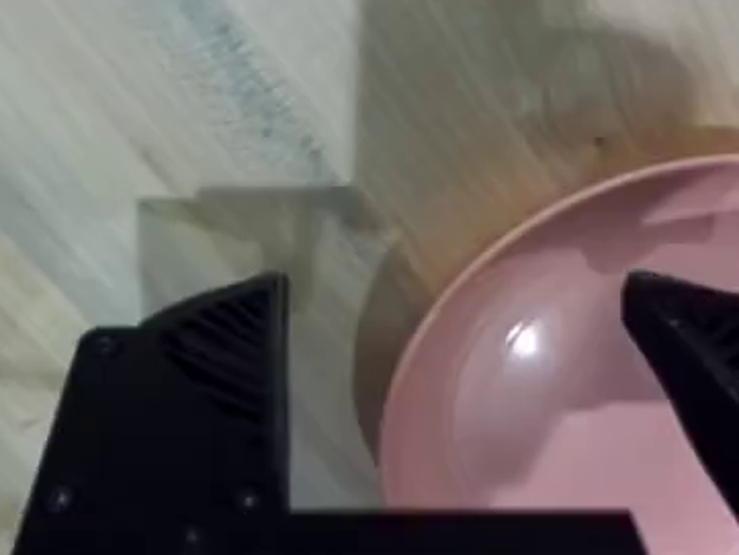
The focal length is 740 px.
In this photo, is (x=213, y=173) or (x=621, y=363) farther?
(x=621, y=363)

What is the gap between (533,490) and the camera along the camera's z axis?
0.256 meters

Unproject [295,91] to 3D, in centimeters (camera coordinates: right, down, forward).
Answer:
(-2.0, -5.1, 20.0)

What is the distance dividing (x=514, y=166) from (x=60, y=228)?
0.131 m

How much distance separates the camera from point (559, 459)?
252 mm

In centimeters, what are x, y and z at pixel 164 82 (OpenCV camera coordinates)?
(-5.6, -5.3, 19.6)

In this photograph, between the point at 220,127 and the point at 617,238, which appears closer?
the point at 220,127

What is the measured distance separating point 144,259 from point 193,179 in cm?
2.9

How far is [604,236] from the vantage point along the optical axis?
22.3 centimetres

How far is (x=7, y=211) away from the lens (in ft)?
0.672

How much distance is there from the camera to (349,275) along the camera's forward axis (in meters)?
0.222

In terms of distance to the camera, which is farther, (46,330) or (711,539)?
(711,539)

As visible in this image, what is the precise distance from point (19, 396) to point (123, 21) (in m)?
0.121

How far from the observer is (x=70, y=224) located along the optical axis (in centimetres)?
20.8

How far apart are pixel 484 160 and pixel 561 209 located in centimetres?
2.5

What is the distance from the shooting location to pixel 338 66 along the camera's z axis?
19.9 centimetres

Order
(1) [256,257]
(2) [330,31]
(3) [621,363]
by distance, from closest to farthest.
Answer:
(2) [330,31]
(1) [256,257]
(3) [621,363]

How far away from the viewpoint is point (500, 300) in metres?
0.228

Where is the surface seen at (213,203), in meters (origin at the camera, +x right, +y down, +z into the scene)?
(-0.045, -0.021, 0.210)

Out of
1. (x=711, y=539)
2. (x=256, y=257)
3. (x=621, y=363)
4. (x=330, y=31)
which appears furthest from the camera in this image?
(x=711, y=539)

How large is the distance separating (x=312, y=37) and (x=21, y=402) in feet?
0.474

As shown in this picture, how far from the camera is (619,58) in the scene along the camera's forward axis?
205 millimetres

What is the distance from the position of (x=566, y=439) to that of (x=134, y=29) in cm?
18.1
